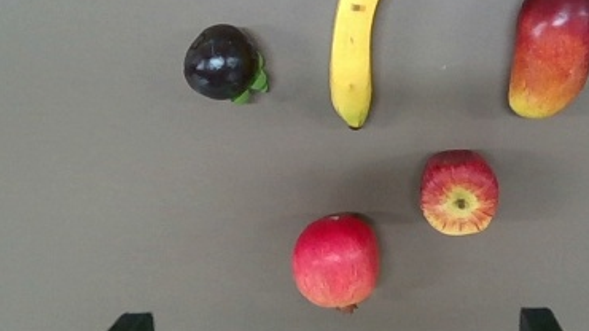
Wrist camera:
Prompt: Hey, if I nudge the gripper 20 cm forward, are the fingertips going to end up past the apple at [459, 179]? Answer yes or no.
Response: no

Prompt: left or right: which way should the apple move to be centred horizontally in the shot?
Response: left

